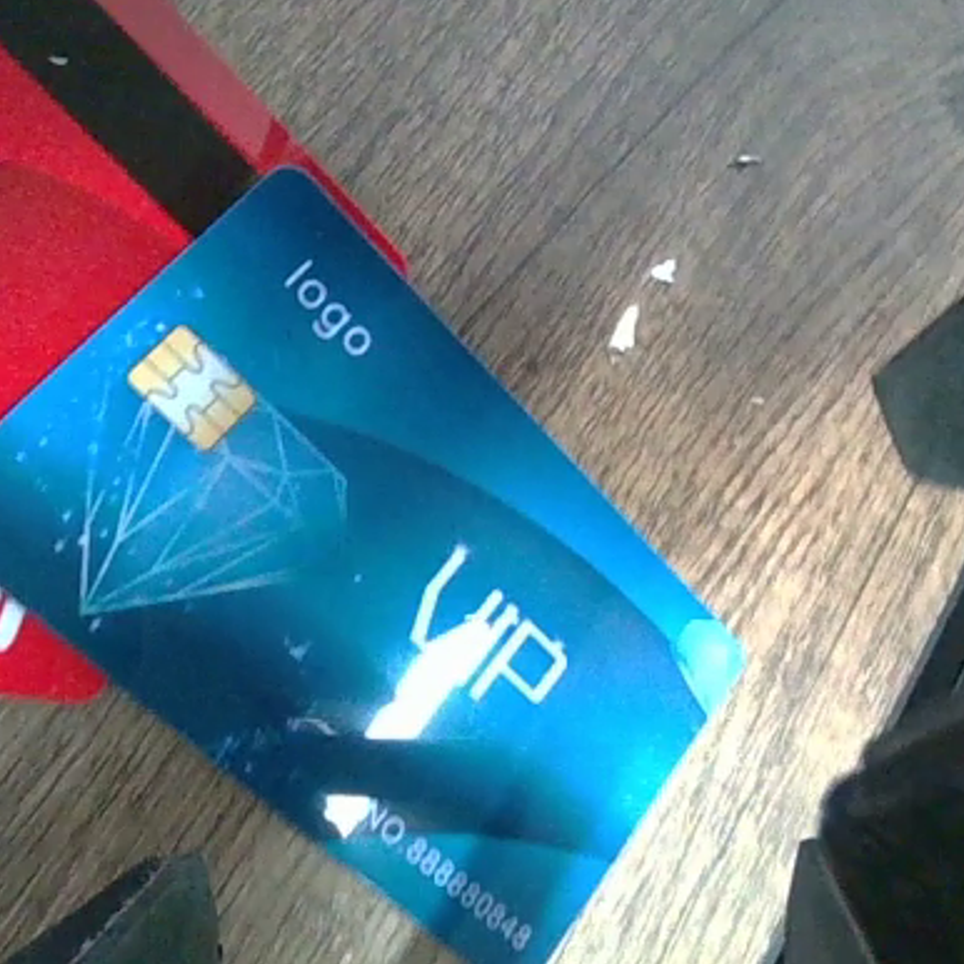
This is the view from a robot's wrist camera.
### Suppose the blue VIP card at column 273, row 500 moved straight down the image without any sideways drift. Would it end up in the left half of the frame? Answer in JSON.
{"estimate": "yes"}

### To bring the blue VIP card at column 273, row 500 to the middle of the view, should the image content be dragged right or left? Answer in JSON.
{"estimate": "right"}

